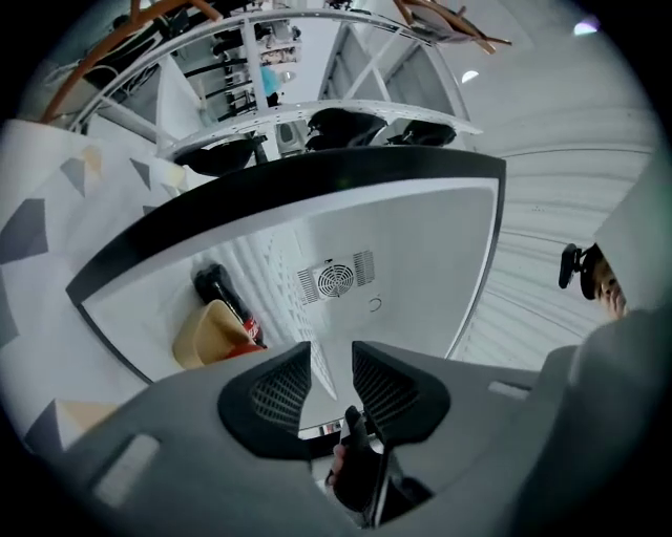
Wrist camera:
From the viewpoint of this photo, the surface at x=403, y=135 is 0.546 m away.
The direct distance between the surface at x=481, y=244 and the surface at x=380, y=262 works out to 0.232 m.
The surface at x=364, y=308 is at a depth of 0.425 m.
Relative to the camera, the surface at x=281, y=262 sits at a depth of 0.306 m.
